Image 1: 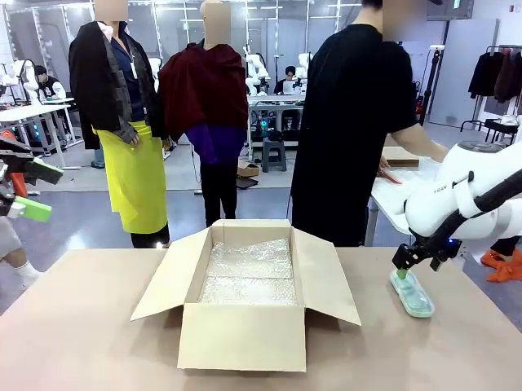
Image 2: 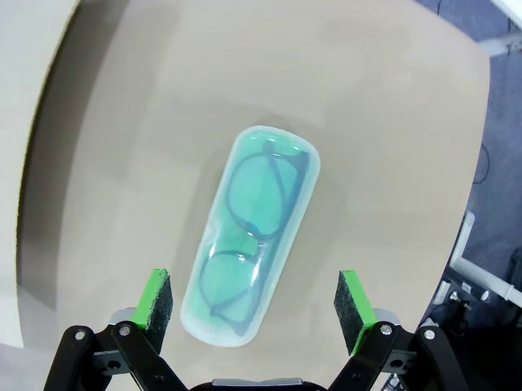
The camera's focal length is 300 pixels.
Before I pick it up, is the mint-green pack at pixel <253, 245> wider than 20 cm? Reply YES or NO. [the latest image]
NO.
